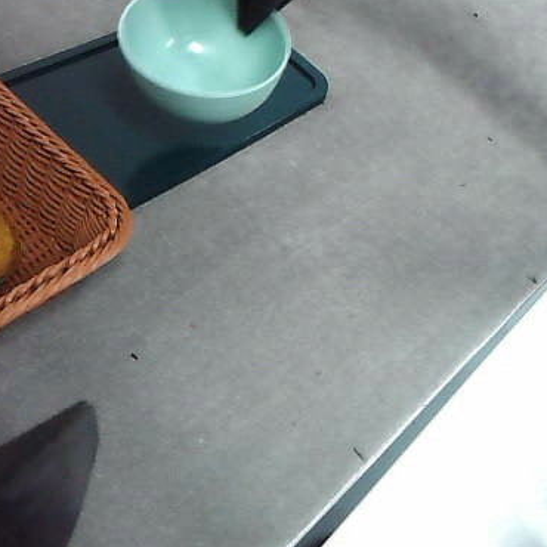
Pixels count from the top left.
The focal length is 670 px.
If the photo were flipped vertically, which side would the wicker basket near [71, 221] be on, left or right?
1: right
2: left
2

If air were blown at the wicker basket near [71, 221] from the photo's middle outward, which way would the wicker basket near [71, 221] be pushed, right or left?
1: left
2: right
1

